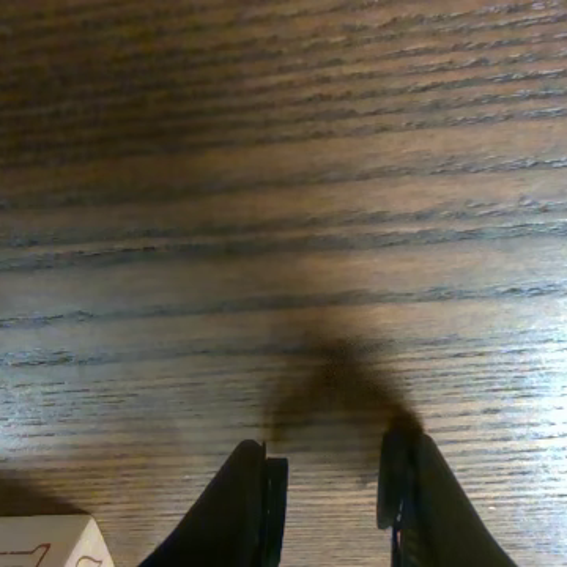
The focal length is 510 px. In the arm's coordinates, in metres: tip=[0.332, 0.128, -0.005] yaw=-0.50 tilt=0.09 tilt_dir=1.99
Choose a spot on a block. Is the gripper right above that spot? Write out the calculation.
Block: at (30, 541)
Spot straight below the gripper: (302, 449)
Offset right in the image ≈ -0.057 m
Offset up in the image ≈ -0.023 m
Image right, in the arm's axes = (cos(yaw), sin(yaw)) = (cos(-0.50), sin(-0.50)) = (0.878, -0.479)
Image up, in the arm's axes = (-sin(yaw), cos(yaw)) = (0.479, 0.878)
Move = offset right · image right + offset up · image up = -0.057 · (0.878, -0.479) + (-0.023) · (0.479, 0.878) = (-0.061, 0.007) m
New position = tip + move = (0.332, 0.128) + (-0.061, 0.007) = (0.271, 0.135) m
Length of the move = √((-0.061)² + 0.007²) = 0.061 m
Lined up (within 0.02 m)? 0.061 ≥ 0.02, so no
